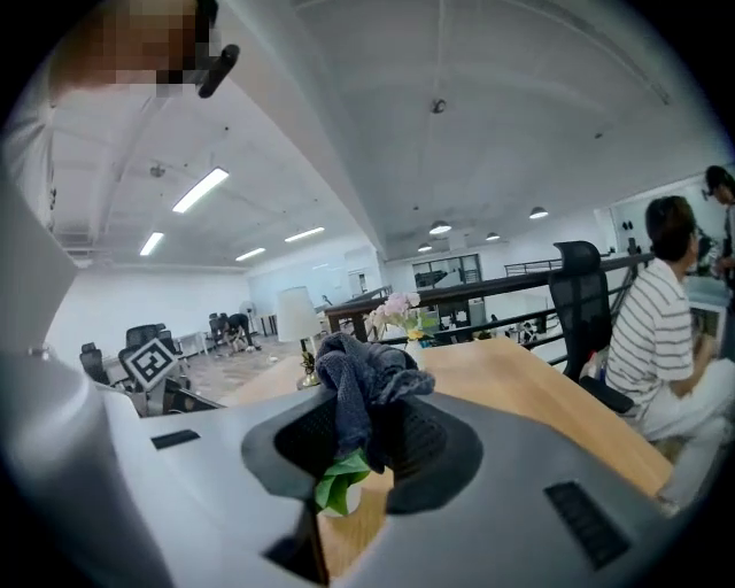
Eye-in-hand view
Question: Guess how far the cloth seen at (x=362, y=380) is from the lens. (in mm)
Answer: 92

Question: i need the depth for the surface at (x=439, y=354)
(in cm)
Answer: 68.4

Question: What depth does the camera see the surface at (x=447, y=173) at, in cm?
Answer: 312.5

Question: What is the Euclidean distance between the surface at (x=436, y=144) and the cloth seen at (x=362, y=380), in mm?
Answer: 3668

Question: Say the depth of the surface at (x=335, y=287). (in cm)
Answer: 514.0

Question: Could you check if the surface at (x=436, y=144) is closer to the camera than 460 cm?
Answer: yes

